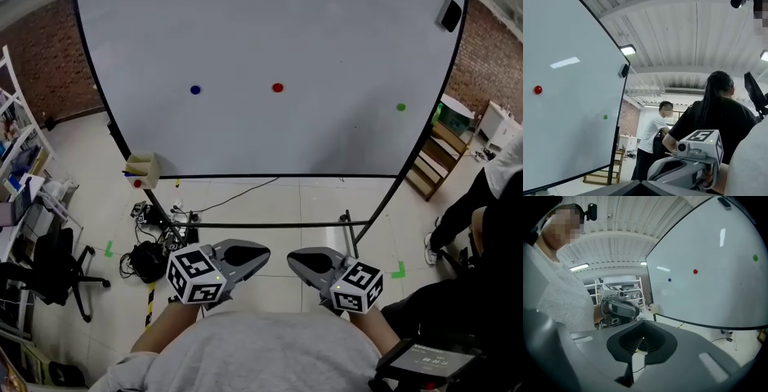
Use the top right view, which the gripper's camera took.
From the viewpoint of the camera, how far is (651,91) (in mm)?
4010

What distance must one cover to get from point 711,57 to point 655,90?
7.246ft

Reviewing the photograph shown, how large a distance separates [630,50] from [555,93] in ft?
5.569

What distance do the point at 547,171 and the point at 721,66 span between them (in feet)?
10.634

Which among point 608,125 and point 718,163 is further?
point 608,125

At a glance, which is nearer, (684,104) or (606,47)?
(606,47)

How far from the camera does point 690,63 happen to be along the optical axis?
2.572 m

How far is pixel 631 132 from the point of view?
415.3 centimetres

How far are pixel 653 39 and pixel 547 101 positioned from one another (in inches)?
87.63

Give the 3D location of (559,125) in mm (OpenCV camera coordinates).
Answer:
(-368, 95, 360)

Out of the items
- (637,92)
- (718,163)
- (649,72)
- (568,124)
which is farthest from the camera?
(637,92)

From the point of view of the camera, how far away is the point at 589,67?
0.537 metres

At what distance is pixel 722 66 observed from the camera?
7.612ft

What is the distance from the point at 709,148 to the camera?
15.8 centimetres

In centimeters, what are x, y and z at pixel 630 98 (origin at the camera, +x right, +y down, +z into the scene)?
(-62.2, 1.8, 433.0)

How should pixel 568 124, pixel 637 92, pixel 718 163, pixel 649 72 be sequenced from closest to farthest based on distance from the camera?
1. pixel 718 163
2. pixel 568 124
3. pixel 649 72
4. pixel 637 92

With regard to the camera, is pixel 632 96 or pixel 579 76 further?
pixel 632 96

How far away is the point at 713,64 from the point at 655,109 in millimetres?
2769

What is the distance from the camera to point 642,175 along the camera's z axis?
1.313 metres

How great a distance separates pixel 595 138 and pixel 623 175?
224.1 centimetres

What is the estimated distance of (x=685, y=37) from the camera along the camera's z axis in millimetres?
1938

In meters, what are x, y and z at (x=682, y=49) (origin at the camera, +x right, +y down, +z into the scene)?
(0.778, -1.052, 2.248)

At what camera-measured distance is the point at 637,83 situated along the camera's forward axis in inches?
154.11
